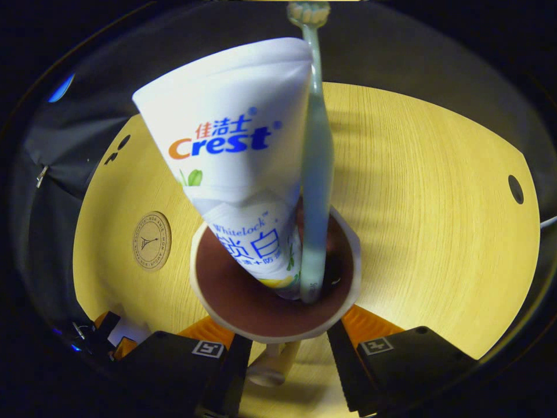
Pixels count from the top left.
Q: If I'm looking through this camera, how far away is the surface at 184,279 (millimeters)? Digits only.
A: 185
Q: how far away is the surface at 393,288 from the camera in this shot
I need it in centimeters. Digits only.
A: 13.3
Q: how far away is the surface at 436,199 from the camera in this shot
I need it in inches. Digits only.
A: 5.7
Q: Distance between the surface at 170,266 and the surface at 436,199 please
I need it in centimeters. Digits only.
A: 32.0
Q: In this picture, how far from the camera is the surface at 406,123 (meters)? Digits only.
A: 0.178
